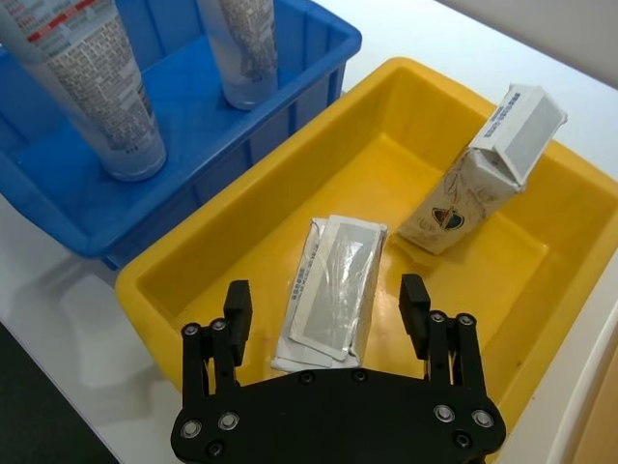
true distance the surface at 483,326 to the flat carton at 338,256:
5.9 inches.
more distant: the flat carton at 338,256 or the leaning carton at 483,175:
The leaning carton.
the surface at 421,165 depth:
12.0 inches.
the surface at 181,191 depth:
8.4 inches.
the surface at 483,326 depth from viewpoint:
9.8 inches.
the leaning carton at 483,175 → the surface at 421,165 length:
4.9 inches.
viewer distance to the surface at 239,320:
6.4 inches.
